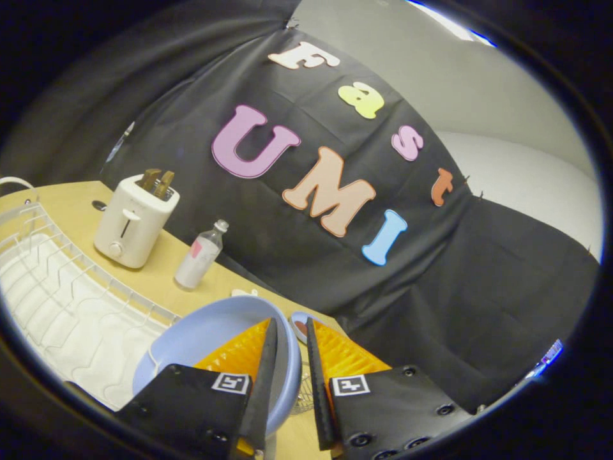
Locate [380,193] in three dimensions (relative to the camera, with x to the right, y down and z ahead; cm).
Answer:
(35.0, -19.7, 92.9)

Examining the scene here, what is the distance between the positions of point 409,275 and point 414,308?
0.697ft

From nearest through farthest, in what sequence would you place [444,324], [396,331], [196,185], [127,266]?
1. [127,266]
2. [196,185]
3. [444,324]
4. [396,331]

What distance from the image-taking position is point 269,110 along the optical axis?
0.740 metres

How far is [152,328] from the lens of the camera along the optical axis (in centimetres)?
22.7

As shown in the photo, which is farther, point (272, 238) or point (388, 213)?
point (388, 213)

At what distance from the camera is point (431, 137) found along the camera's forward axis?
1.005m

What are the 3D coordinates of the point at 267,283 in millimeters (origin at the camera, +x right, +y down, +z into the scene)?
(-166, 258, 848)

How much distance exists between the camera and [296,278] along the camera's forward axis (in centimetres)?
87.2

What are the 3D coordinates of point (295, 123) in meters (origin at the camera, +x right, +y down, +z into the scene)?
(-0.044, -0.517, 0.778)

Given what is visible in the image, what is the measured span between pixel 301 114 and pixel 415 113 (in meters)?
0.749

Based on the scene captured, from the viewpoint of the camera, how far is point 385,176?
3.041 feet

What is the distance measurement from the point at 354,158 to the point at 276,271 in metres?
0.655

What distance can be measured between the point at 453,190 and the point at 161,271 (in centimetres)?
153.5

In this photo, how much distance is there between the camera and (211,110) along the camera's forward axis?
66.1 cm

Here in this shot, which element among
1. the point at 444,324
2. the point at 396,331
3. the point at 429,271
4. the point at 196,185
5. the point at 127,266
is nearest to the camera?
the point at 127,266

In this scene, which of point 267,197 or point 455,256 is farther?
point 455,256

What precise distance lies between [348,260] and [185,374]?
91.0cm

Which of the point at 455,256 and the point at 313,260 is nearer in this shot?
the point at 313,260

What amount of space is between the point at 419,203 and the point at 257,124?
91.9 centimetres

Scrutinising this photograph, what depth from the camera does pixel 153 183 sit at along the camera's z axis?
353 mm

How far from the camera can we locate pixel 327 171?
0.839m

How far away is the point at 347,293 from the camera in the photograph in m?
0.898
